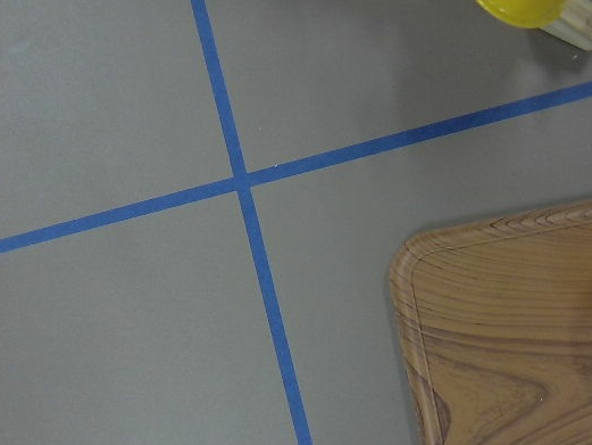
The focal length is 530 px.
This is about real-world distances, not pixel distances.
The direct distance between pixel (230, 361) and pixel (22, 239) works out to 187 mm.
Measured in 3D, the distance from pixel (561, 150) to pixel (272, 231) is 207 mm.
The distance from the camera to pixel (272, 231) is 382 mm.
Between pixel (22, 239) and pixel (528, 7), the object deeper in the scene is pixel (22, 239).
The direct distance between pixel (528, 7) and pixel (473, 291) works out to 174 mm.
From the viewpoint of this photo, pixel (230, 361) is 385 mm away.
